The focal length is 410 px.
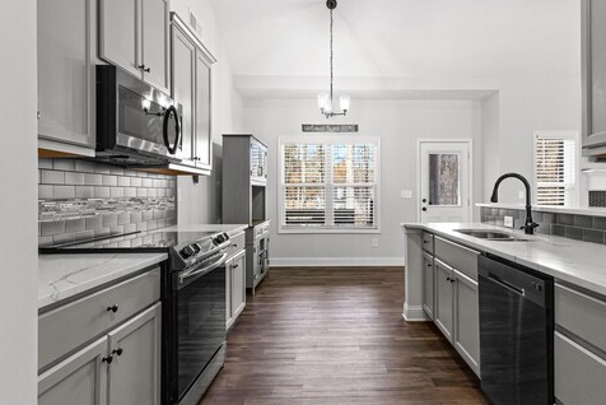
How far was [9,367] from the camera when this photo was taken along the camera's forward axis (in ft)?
2.81

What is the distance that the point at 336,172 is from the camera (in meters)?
6.76

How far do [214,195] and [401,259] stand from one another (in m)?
3.26

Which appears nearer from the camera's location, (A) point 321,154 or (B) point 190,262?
(B) point 190,262

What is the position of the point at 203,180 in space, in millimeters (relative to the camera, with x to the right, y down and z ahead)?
(-1124, -258, 4790)

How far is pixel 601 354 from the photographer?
1224mm

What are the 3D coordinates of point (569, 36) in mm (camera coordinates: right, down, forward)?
(3678, -2291, 5269)

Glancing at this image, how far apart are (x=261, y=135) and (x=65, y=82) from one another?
5.05m

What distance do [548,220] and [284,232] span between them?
4.52m

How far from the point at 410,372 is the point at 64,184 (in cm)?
236

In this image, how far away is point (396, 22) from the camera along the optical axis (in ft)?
17.3

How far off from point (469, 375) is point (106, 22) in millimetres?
2893

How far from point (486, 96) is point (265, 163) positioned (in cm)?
369

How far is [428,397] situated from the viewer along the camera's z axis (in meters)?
2.32

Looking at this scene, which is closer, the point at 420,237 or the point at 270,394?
the point at 270,394

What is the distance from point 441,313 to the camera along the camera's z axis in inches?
122

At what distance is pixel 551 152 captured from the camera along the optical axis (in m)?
5.99

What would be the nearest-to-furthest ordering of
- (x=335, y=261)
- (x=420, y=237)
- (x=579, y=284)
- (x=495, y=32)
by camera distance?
(x=579, y=284) < (x=420, y=237) < (x=495, y=32) < (x=335, y=261)

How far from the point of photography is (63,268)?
5.46 ft

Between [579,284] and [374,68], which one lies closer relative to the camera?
[579,284]

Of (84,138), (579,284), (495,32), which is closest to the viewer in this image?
(579,284)

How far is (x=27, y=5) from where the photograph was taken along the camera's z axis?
915 mm

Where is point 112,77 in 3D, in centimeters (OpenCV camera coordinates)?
(-89, -60, 202)
